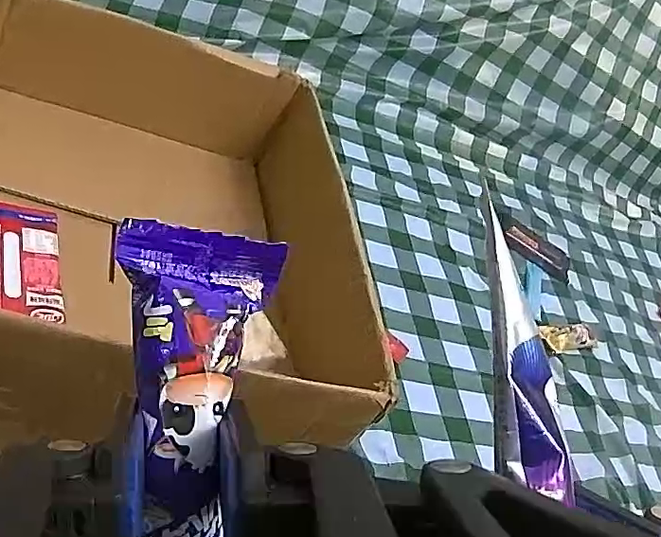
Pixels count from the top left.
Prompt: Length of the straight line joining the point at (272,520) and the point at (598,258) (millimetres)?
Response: I get 926 mm.

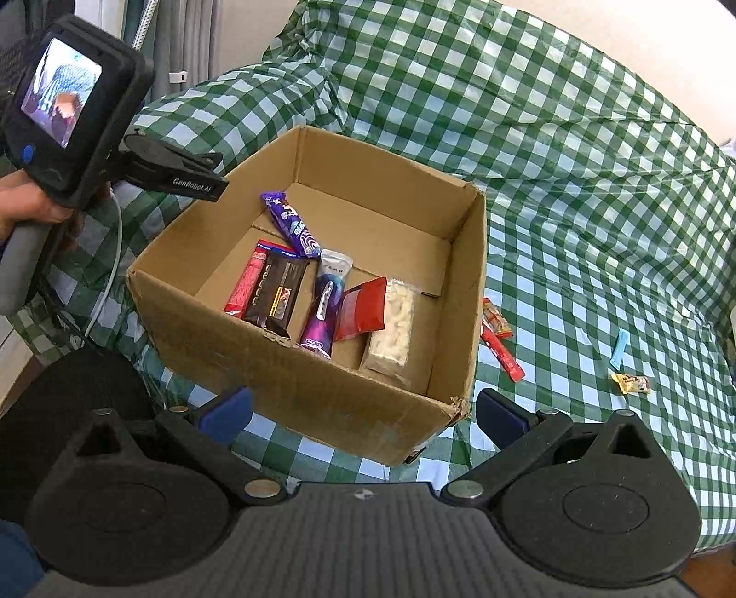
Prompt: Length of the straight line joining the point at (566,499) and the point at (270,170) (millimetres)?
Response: I get 452 mm.

